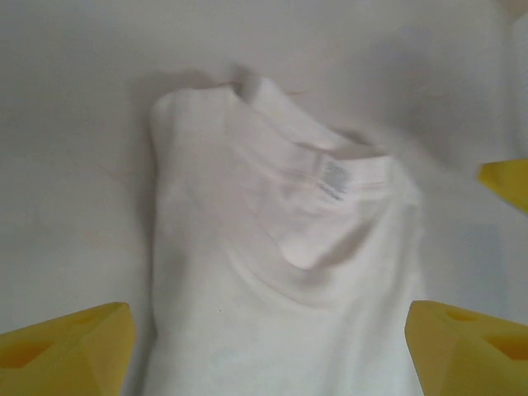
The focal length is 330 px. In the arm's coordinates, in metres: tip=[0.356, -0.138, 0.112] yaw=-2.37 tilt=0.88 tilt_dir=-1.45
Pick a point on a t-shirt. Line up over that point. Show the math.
T-shirt: pixel (289, 280)
Where the gripper would land: (166, 297)
Offset right in the picture ≈ 0.076 m
Offset up in the picture ≈ 0.007 m
Picture right, in the arm's axes = (cos(yaw), sin(yaw)) = (cos(-2.37), sin(-2.37)) = (-0.717, -0.697)
Picture up, in the arm's axes = (-sin(yaw), cos(yaw)) = (0.697, -0.717)
Move = offset right * picture right + offset up * picture up = 0.076 * (-0.717, -0.697) + 0.007 * (0.697, -0.717) = (-0.050, -0.058) m
Target = tip + move = (0.356, -0.138) + (-0.050, -0.058) = (0.306, -0.196) m
Length of the move = sqrt((-0.050)^2 + (-0.058)^2) = 0.077 m
Already lined up (within 0.02 m)? 0.077 >= 0.02, so no
